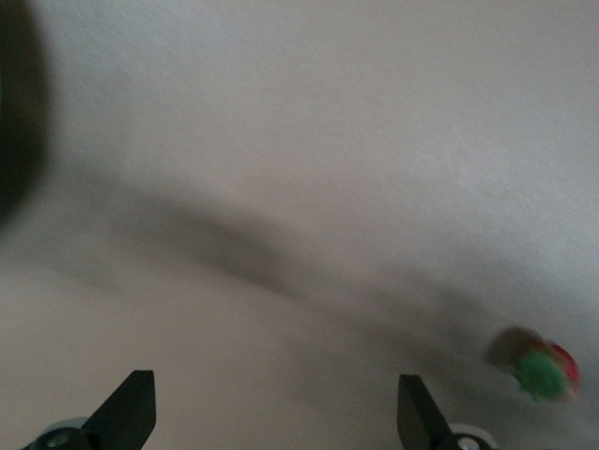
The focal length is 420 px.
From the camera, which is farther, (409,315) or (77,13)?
(409,315)

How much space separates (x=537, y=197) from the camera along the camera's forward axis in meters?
0.21

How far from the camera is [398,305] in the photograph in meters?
0.23

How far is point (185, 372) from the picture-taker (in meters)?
0.24

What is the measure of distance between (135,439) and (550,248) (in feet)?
0.71

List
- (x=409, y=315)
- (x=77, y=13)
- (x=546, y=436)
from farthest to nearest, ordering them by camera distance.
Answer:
(x=546, y=436) > (x=409, y=315) > (x=77, y=13)

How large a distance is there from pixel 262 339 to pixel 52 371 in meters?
0.12

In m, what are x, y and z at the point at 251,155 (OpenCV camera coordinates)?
(-0.024, -0.034, 0.209)

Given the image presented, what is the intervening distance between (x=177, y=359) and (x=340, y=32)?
19.4 centimetres

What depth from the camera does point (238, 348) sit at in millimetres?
235

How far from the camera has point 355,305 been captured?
0.23 meters

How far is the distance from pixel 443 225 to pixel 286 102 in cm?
10.2

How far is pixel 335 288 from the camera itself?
0.23 metres

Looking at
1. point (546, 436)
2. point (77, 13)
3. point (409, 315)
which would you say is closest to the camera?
point (77, 13)

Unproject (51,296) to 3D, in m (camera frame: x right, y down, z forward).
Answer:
(-0.137, 0.040, 0.226)

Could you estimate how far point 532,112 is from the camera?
0.20 metres

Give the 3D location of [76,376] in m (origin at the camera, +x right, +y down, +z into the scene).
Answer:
(-0.131, 0.089, 0.239)

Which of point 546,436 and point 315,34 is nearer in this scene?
point 315,34

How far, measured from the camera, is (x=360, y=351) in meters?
0.23

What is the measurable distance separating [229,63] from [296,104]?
0.04 metres

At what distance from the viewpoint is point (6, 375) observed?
0.24 meters

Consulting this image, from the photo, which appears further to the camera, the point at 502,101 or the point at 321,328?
the point at 321,328

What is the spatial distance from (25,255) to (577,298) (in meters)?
0.30
